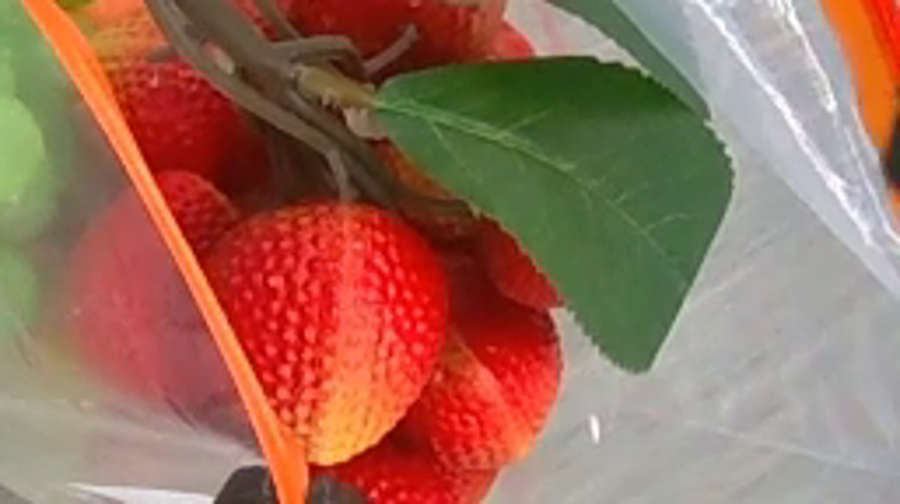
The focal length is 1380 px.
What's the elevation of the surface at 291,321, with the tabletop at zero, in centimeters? 17.5cm
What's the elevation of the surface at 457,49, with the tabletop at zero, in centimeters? 17.6cm
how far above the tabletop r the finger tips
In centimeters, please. 20.6cm
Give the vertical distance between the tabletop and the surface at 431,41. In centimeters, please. 17.6cm
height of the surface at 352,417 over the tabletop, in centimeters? 17.4cm
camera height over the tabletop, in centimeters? 34.3cm
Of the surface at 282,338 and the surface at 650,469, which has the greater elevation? The surface at 282,338
